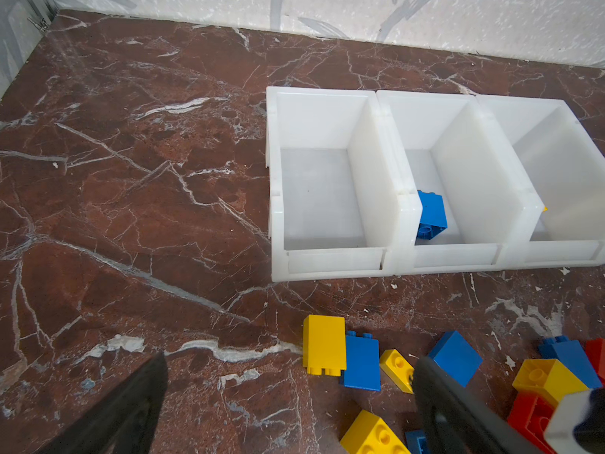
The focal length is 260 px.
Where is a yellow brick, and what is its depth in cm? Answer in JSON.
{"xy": [323, 329], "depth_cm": 21.7}
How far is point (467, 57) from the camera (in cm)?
47.3
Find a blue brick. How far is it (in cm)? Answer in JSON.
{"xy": [361, 375], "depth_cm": 22.0}
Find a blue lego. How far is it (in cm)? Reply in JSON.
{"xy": [452, 353], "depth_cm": 23.6}
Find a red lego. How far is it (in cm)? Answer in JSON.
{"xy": [531, 413], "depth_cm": 21.6}
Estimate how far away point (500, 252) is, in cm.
25.4
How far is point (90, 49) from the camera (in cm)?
37.7
